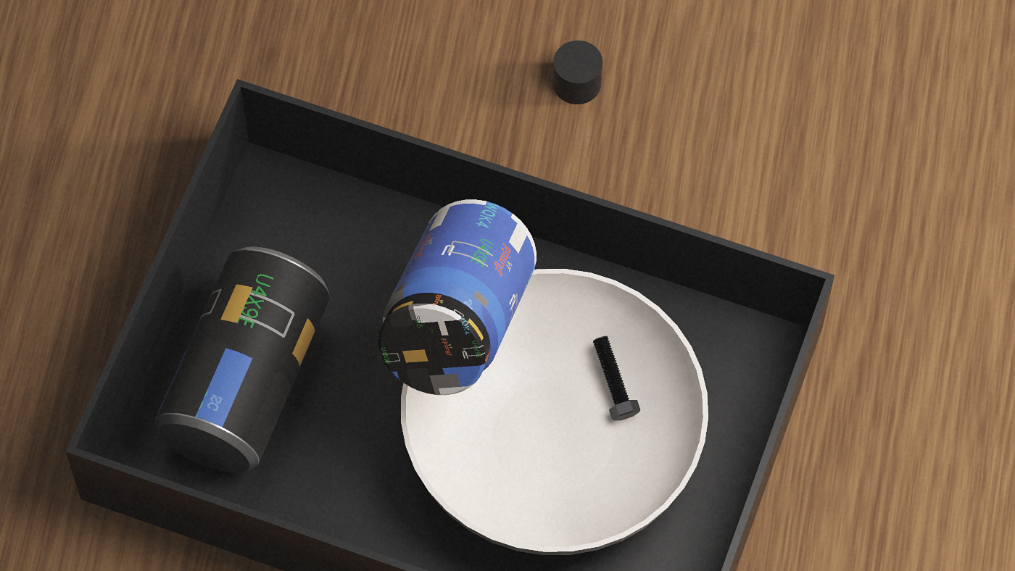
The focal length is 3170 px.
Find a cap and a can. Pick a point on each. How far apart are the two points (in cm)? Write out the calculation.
Cap: pixel (577, 72), depth ~ 197.7 cm
Can: pixel (242, 359), depth ~ 184.7 cm
Gap in the image plane ~ 26.6 cm
Depth gap = 197.7 - 184.7 = 13.0 cm
Distance = sqrt(gap in the image plane**2 + depth gap**2) = sqrt(26.6**2 + 13.0**2) = 29.6 cm
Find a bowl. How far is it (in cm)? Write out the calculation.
Position in the image: (557, 427)
Edges: (453, 517), (675, 324)
Span in pixels = sqrt((675 - 453)**2 + (517 - 324)**2) = 294 px
True span ~ 17.9 cm
Depth = focal length * true span / span in pixels = 3170 * 17.9 / 294 = 193.0 cm
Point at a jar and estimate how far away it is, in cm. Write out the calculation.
Position in the image: (457, 297)
Edges: (403, 272), (510, 322)
Span in pixels = sqrt((510 - 403)**2 + (322 - 272)**2) = 118 px
True span ~ 6.7 cm
Depth = focal length * true span / span in pixels = 3170 * 6.7 / 118 = 180.0 cm
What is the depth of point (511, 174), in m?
1.893
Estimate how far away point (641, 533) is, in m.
1.872
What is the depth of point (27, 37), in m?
2.017
